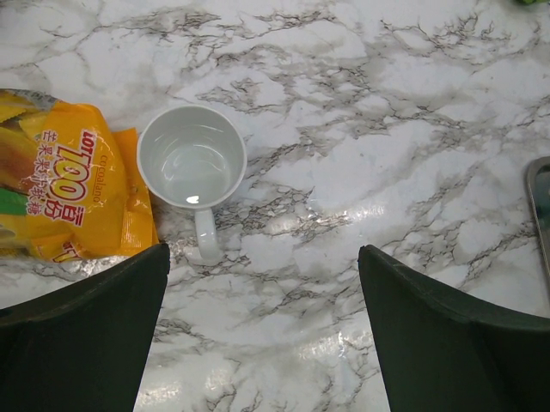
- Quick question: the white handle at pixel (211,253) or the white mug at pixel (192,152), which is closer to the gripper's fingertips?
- The white handle
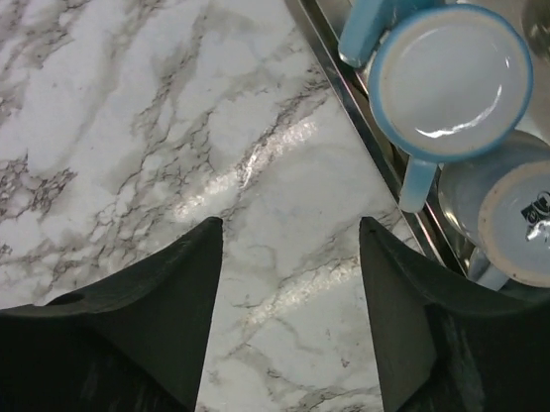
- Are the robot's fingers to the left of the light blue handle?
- Yep
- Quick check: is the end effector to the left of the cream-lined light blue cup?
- Yep
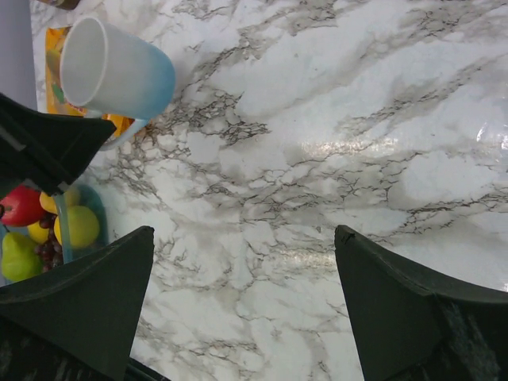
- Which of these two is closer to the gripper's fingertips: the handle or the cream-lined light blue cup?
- The cream-lined light blue cup
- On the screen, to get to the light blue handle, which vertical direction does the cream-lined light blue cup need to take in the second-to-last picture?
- Up
